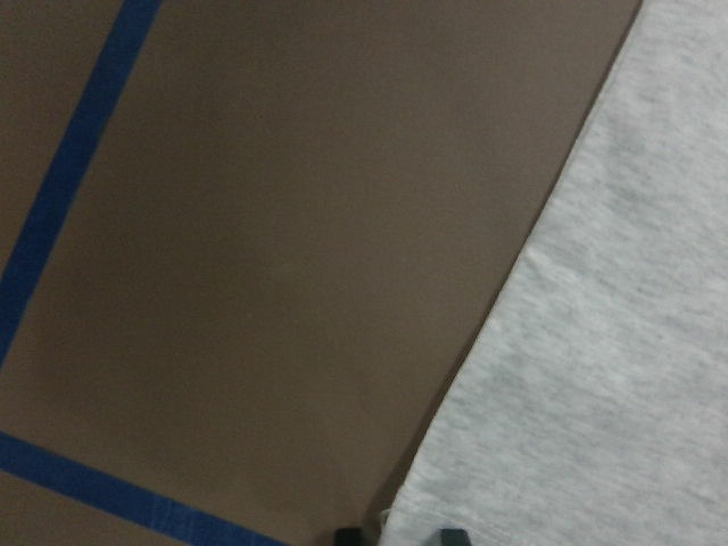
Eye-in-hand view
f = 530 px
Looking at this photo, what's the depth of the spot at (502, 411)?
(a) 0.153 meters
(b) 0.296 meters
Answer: a
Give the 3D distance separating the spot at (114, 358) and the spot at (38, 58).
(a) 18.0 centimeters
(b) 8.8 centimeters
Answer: b
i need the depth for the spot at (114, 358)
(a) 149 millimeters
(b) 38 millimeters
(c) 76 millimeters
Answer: a
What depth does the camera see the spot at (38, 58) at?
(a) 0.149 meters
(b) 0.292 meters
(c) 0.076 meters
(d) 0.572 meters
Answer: a
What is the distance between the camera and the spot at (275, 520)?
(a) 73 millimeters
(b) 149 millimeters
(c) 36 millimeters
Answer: b
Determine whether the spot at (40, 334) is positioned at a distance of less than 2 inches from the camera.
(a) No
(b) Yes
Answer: a
